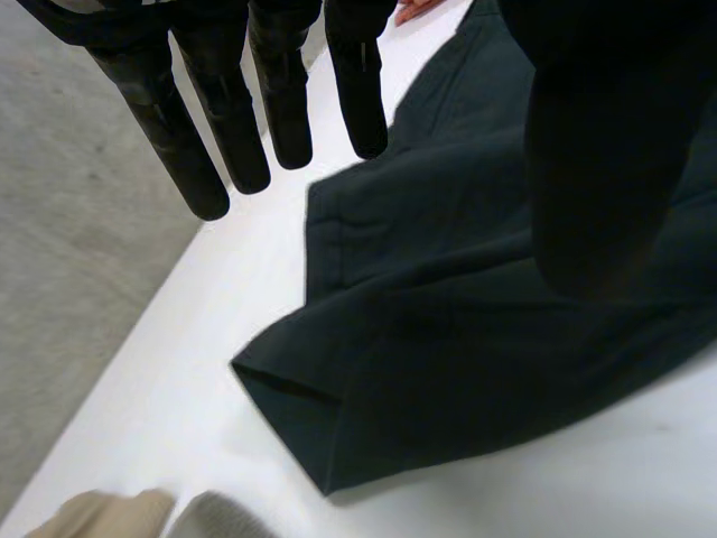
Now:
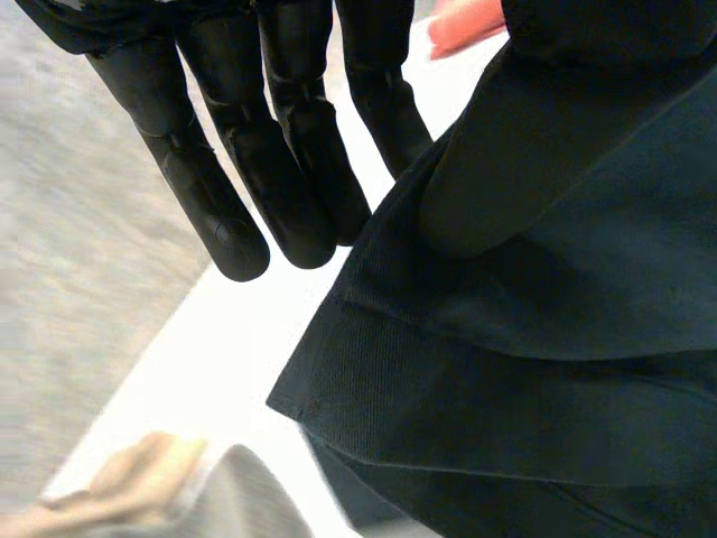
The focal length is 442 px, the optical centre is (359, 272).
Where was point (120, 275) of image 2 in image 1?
[43, 297]
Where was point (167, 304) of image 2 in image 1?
[108, 330]
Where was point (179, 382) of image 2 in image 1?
[126, 421]
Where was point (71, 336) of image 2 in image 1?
out of view
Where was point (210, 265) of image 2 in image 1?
[164, 280]
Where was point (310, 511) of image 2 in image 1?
out of view
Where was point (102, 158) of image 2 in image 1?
[9, 153]
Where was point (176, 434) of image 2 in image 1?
[123, 489]
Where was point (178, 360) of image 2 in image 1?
[125, 394]
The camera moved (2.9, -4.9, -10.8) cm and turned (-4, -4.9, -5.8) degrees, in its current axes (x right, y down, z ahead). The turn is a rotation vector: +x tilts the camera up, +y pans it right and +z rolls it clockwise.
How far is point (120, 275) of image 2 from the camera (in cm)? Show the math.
Match in image 1: (43, 297)
Lens distortion: small
Corrected for the turn = (43, 297) rotated by (4, 4.9, 5.8) degrees = (97, 237)
Disparity in y = 237 - 275 = -38 px
Pixels from centre = 237 - 272 = -35 px
Depth = (focal length × move down - pixels from centre × move ahead) / disparity = (442 × (-4.9) - (-35) × (-10.8)) / (-38) = (-2165.8 - 378) / (-38) = -2543.8 / (-38) = 66.9 cm
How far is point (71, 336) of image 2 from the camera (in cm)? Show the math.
Match in image 1: out of view, so can't triangulate
Estimated depth ≈ 62.9 cm
